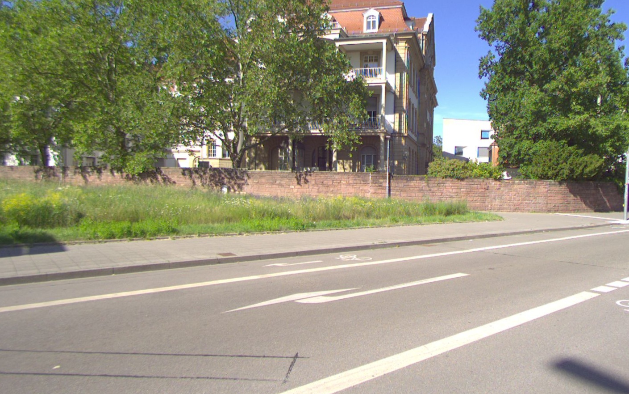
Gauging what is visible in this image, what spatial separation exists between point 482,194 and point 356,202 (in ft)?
44.7

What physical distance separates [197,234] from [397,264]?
18.8ft

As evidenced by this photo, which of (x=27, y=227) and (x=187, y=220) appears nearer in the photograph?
(x=27, y=227)

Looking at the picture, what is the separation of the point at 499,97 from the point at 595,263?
110 ft

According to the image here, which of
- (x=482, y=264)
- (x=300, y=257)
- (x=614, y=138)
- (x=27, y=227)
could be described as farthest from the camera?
(x=614, y=138)

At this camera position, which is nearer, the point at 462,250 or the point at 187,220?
the point at 462,250

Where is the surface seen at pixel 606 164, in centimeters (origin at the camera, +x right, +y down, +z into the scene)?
(2288, -243, 3324)

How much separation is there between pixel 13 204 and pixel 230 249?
546 centimetres

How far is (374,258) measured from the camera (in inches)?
398

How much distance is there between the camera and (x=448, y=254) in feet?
35.8

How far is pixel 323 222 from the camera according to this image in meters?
15.6

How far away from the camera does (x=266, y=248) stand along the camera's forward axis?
34.7 feet

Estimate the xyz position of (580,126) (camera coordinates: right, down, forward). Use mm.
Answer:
(18663, -4765, 29848)

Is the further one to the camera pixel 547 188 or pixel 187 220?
pixel 547 188

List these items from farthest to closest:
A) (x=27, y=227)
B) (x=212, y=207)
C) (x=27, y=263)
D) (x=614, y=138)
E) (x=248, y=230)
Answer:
(x=614, y=138) > (x=212, y=207) > (x=248, y=230) > (x=27, y=227) > (x=27, y=263)

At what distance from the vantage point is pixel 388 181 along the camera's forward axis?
2957 cm

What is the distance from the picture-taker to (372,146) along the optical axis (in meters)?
43.0

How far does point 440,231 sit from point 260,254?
7.72m

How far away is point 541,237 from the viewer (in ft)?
49.9

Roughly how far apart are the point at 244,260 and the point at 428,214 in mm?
11729

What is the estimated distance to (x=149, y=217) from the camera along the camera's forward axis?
12.6 m

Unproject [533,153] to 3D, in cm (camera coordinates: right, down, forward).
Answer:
(1661, -318, 3255)

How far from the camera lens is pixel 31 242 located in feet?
33.0
